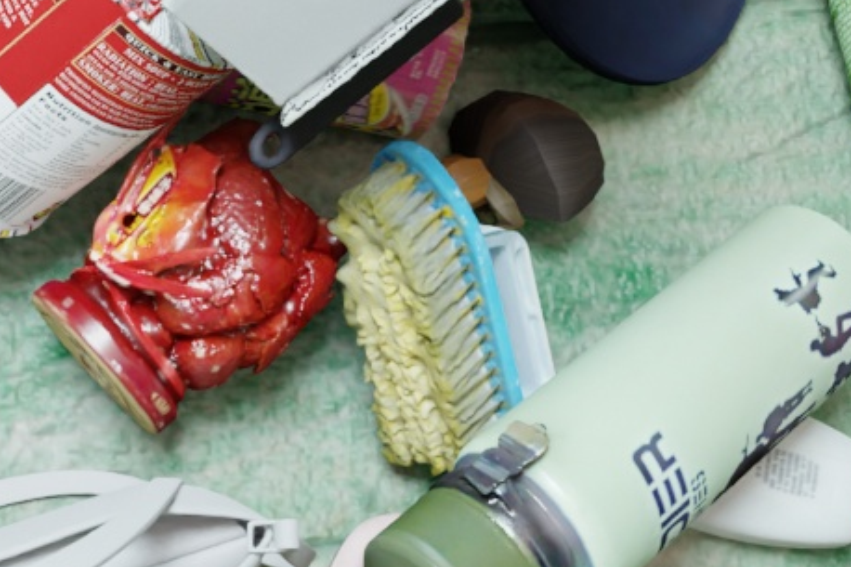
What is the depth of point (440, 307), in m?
0.625
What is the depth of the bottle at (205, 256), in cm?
63.9
